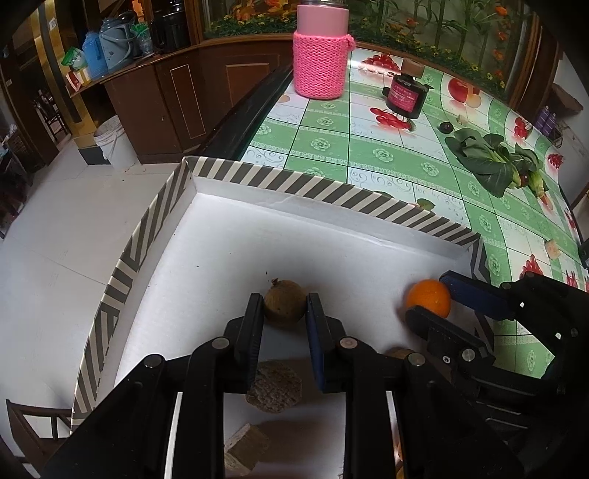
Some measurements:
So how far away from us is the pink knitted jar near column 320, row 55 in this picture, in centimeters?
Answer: 21.4 cm
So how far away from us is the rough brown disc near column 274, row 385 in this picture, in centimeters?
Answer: 9.0 cm
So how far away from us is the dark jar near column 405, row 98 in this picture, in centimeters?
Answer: 24.3 cm
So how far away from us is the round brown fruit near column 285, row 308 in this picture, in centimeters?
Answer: 10.9 cm
